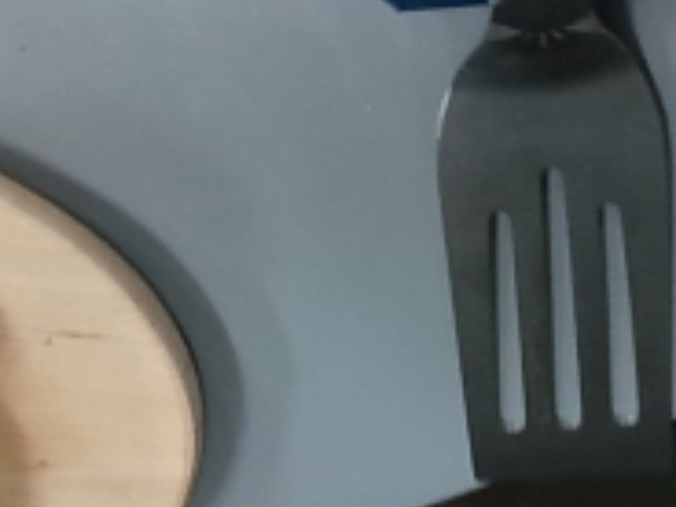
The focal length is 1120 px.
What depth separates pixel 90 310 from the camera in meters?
0.217

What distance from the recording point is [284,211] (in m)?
0.222

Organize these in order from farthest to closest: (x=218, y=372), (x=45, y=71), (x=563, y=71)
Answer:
1. (x=218, y=372)
2. (x=45, y=71)
3. (x=563, y=71)

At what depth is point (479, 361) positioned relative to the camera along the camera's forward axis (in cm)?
22.6

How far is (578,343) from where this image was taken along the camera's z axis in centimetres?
22.2

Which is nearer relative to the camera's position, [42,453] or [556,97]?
[556,97]

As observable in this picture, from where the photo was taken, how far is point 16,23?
215 mm

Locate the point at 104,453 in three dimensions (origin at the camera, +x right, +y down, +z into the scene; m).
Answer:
(-0.046, 0.040, 0.229)

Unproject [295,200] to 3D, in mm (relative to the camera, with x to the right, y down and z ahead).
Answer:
(-8, -10, 221)

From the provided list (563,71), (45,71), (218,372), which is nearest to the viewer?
(563,71)

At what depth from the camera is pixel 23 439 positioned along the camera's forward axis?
230 mm

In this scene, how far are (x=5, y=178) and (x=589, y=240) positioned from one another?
111 millimetres

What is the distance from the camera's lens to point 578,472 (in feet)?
0.769

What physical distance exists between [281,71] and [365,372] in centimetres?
6.5

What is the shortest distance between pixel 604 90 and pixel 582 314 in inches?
1.83

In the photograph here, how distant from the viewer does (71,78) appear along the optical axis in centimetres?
21.8

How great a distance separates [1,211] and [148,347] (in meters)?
0.036

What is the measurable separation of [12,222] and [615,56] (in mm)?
113

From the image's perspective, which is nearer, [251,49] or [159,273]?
[251,49]

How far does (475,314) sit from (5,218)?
0.090 m

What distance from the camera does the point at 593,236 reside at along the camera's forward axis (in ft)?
0.696

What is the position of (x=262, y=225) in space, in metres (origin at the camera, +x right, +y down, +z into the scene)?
(-0.015, -0.005, 0.224)
